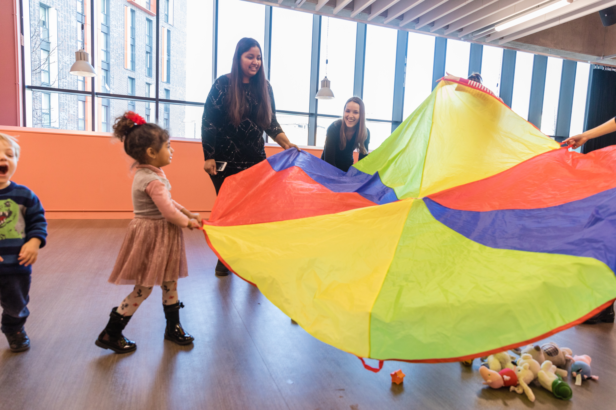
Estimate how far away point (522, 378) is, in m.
1.299
